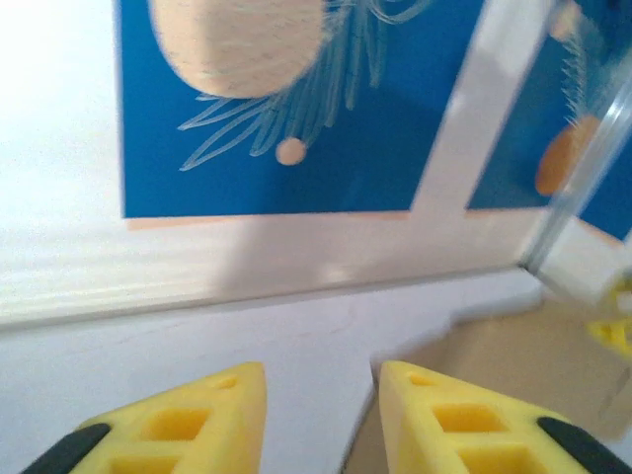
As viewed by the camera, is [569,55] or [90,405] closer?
[90,405]

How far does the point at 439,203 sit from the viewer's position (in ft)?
2.126

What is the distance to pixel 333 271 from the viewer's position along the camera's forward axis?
2.046ft

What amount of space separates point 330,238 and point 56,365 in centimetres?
36.8

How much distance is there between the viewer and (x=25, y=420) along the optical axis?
349 millimetres

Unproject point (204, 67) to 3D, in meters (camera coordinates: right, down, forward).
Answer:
(-0.112, -0.169, 0.387)

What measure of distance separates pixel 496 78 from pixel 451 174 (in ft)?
0.493

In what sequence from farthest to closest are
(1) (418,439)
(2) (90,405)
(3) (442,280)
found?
1. (3) (442,280)
2. (2) (90,405)
3. (1) (418,439)

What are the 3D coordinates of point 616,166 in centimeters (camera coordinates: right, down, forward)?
(56.5, -13.2, 72.4)

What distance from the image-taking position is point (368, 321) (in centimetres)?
56.7

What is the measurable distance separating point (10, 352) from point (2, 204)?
15.6 centimetres

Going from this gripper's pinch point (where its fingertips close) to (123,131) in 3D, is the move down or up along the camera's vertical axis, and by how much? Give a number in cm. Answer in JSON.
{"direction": "up", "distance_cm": 14.0}

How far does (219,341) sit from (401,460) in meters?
0.436

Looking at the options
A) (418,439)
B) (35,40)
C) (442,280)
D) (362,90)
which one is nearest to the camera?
(418,439)

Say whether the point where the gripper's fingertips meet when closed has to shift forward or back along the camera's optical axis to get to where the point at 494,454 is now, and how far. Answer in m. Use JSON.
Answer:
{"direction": "back", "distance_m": 0.036}

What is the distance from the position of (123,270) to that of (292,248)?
8.72 inches

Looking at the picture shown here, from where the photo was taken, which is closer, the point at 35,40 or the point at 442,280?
the point at 35,40

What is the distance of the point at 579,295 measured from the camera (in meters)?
0.791

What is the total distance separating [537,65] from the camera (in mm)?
576

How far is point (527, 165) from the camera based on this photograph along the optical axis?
695 millimetres

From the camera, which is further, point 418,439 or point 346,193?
point 346,193

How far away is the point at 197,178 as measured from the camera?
1.459 ft

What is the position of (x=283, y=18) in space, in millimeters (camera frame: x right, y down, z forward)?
(-33, -223, 394)

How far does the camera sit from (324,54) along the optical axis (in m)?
0.431

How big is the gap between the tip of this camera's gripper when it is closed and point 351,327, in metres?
0.467

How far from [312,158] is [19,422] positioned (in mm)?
403

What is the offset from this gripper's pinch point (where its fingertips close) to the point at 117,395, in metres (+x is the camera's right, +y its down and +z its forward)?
(-0.203, 0.125, 0.294)
